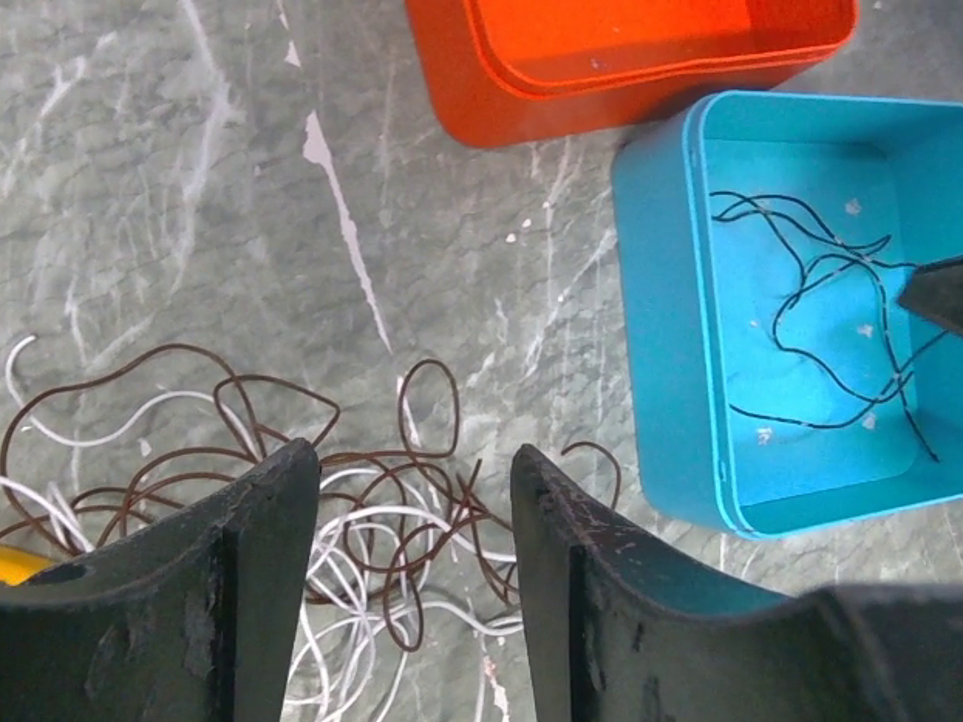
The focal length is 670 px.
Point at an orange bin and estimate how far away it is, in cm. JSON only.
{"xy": [575, 45], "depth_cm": 30.8}
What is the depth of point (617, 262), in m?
0.314
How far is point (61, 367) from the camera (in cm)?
23.9
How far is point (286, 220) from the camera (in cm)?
26.6
